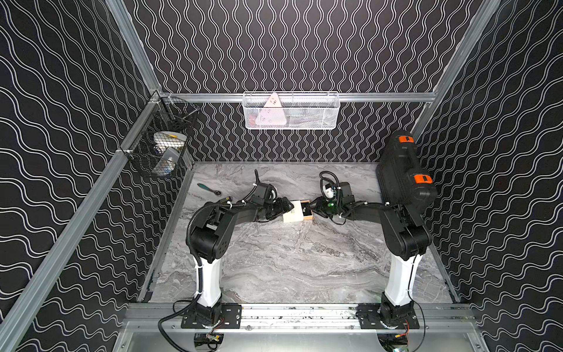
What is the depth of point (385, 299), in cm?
68.0
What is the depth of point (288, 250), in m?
0.915
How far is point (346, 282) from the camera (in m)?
0.838
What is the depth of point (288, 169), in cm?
120.6
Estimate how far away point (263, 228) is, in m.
0.982
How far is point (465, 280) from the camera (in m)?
0.804
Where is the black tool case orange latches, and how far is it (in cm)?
(408, 187), 81.4 cm
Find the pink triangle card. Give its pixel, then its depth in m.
(272, 113), 0.878 m
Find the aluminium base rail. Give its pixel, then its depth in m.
(141, 318), 0.772 m
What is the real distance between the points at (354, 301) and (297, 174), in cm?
63.9
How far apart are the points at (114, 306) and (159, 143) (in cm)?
57.1
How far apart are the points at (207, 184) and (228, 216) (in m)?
0.644
